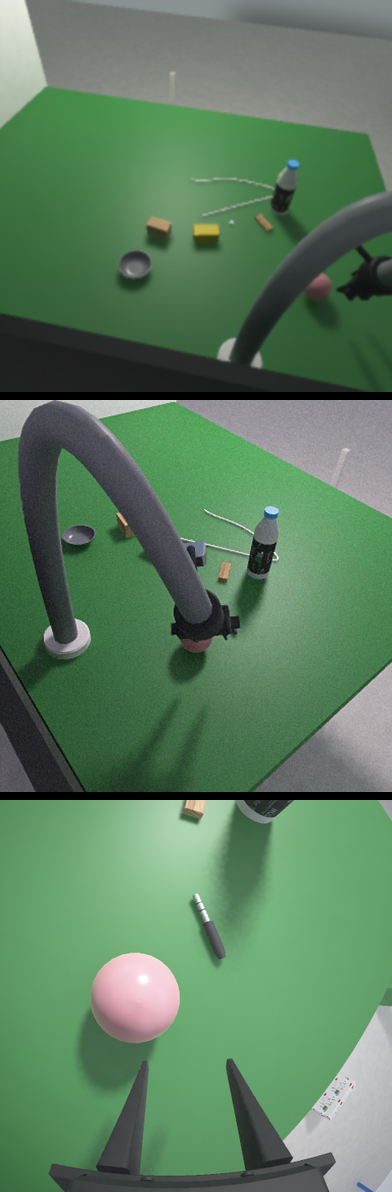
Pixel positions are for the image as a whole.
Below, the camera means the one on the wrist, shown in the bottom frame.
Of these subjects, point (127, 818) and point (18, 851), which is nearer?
point (18, 851)

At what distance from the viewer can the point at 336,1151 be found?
5.131 ft

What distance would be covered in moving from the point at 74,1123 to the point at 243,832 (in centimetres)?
36.4

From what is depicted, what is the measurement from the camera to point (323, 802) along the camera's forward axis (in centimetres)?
29.8

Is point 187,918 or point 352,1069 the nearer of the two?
point 187,918

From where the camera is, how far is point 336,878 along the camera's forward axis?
0.970 ft

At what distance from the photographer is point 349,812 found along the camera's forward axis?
0.323 metres

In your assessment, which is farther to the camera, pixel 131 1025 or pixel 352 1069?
pixel 352 1069

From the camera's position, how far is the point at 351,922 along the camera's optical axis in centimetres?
30.5

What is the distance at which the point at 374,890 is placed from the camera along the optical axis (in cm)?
33.3

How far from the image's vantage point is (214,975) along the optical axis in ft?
0.773

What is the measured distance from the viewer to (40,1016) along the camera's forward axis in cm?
18.5

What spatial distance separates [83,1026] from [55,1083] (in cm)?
6.2

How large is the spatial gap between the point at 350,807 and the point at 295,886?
31.2 centimetres

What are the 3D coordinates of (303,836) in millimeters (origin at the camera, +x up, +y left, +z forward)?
(223, -157, 276)

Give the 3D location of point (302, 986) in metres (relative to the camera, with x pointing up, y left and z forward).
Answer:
(0.011, -0.125, 0.273)

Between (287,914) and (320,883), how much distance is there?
8.9 cm
